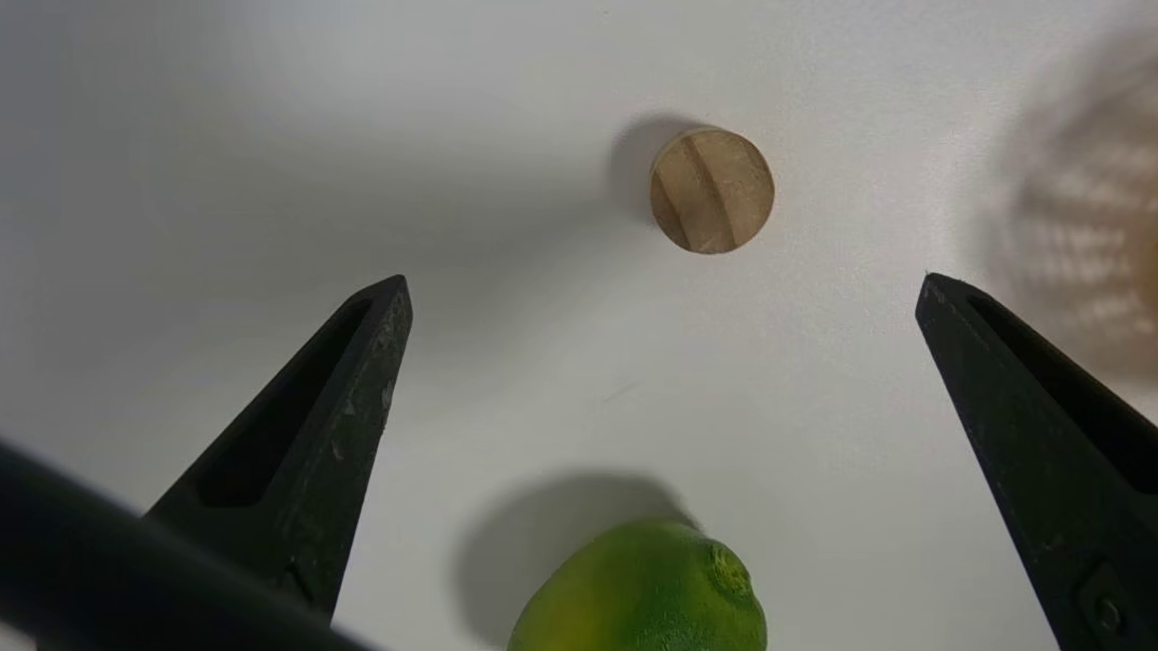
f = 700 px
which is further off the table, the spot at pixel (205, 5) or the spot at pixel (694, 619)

spot at pixel (694, 619)

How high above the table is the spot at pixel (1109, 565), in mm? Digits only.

137

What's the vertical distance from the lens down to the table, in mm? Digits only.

204

